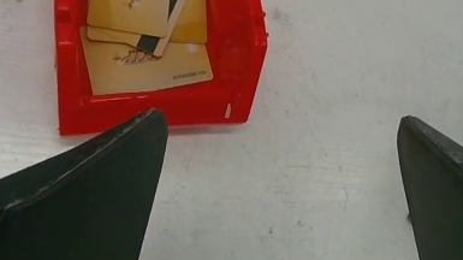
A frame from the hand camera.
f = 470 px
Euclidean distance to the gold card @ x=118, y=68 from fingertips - 214 millimeters
